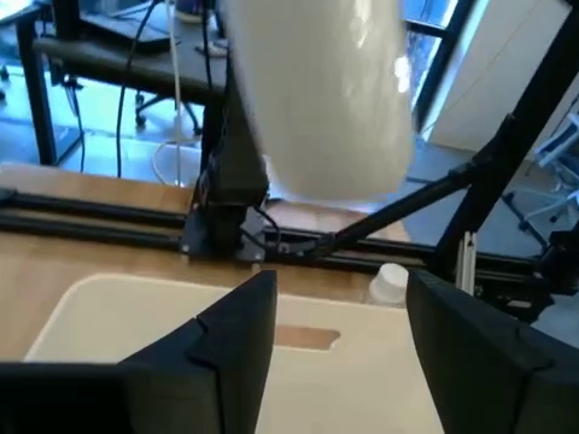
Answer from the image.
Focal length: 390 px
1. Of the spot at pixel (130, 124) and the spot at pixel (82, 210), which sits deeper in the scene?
The spot at pixel (130, 124), it's more distant.
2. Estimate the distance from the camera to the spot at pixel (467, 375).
Around 0.072 meters.
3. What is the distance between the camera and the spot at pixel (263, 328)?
Somewhere near 0.088 meters.
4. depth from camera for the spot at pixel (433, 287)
The spot at pixel (433, 287) sits about 0.090 meters away.
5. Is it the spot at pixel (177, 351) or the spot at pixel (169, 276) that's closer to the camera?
The spot at pixel (177, 351) is closer.
